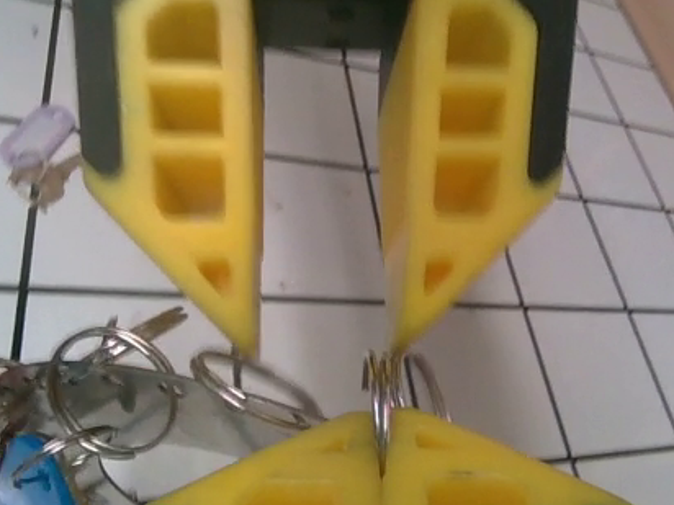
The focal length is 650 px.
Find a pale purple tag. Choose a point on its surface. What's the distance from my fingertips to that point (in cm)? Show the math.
Where the fingertips would meet: pixel (383, 447), depth ≈ 9.3 cm
Pale purple tag: pixel (44, 129), depth ≈ 35.0 cm
Ahead = object depth - fingertip depth = 35.0 - 9.3 = 25.7 cm
Right of the fingertips ≈ -17.9 cm
Down from the fingertips ≈ -7.8 cm
Distance = √(ahead² + right² + down²) = √(25.7² + (-17.9)² + (-7.8)²) = 32.3 cm
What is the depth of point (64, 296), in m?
0.307
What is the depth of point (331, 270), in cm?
38.3
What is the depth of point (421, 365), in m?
0.367
